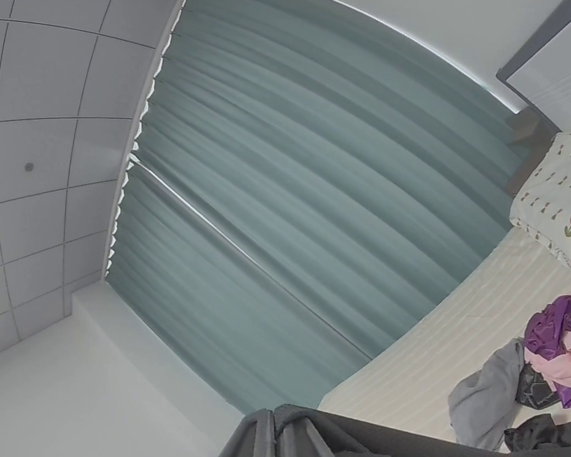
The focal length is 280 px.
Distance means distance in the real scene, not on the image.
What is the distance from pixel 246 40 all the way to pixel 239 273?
1.642 metres

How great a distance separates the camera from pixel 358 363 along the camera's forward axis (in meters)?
1.899

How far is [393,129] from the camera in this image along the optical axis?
1504 mm

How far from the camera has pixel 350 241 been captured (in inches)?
68.58

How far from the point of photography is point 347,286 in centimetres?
181.2

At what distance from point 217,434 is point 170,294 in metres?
1.475

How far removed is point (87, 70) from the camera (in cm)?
155.6

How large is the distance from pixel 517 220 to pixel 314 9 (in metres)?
1.552

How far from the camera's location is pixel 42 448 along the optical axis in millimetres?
1547

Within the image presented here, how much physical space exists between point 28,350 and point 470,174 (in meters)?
4.126

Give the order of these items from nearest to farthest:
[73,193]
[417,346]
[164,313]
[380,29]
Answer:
[417,346] → [380,29] → [73,193] → [164,313]

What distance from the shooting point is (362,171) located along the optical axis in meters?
1.625

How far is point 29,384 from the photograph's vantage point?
6.291 ft

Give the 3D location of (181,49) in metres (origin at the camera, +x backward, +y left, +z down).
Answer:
(-1.898, 0.756, -1.362)

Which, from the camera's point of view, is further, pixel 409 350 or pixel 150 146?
pixel 150 146

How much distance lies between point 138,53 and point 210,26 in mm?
569

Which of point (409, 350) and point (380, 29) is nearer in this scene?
point (409, 350)

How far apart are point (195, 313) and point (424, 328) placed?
1.969 meters

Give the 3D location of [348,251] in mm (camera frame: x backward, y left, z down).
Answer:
(-1762, -393, 140)

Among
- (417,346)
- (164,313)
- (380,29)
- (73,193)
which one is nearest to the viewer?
(417,346)

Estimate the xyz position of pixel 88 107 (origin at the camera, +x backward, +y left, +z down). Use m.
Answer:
(-1.735, 1.406, -0.923)

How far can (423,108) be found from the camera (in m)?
1.417

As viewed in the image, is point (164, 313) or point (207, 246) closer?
point (207, 246)
